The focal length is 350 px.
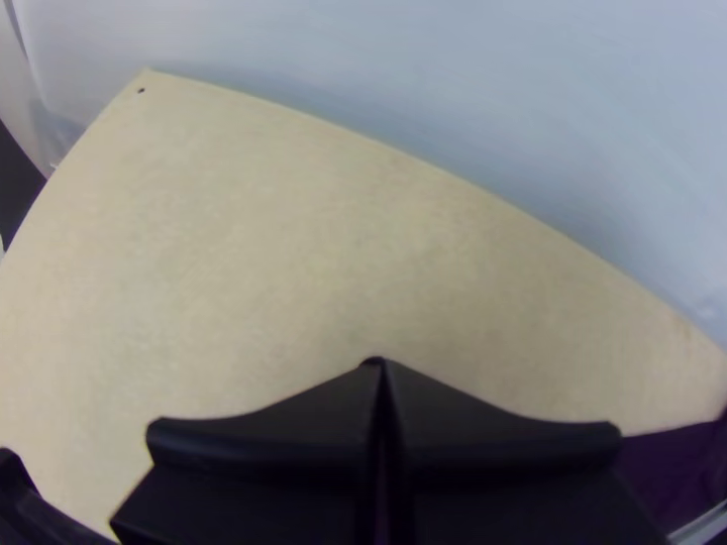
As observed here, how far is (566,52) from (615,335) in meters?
0.213

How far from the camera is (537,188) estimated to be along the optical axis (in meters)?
0.255

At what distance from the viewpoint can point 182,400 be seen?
0.164 meters

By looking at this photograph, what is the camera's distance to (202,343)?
6.98 inches

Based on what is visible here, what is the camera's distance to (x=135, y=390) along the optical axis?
160mm

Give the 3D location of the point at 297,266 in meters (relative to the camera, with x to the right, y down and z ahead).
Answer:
(-0.039, -0.003, 0.202)

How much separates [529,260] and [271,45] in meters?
0.252

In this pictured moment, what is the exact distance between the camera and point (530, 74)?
0.177 metres

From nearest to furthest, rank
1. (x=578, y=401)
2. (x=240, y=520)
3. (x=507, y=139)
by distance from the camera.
(x=240, y=520), (x=578, y=401), (x=507, y=139)

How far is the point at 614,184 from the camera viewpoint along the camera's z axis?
21.7cm

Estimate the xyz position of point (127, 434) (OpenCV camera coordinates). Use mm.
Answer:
(-137, 91, 150)

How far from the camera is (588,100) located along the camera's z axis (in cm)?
17.3

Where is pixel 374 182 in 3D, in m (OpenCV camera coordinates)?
(0.007, -0.061, 0.232)

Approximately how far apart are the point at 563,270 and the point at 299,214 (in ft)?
0.643

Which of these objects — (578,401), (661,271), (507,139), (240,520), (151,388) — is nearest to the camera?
(240,520)

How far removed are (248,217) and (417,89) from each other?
14.5 centimetres

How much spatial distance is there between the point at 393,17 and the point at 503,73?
0.259 feet

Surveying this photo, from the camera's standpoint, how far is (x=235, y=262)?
197 mm

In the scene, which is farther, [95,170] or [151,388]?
[95,170]

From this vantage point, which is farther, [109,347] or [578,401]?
[578,401]

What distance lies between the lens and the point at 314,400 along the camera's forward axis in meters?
0.067

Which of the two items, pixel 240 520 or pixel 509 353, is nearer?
pixel 240 520

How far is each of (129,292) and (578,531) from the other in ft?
0.748
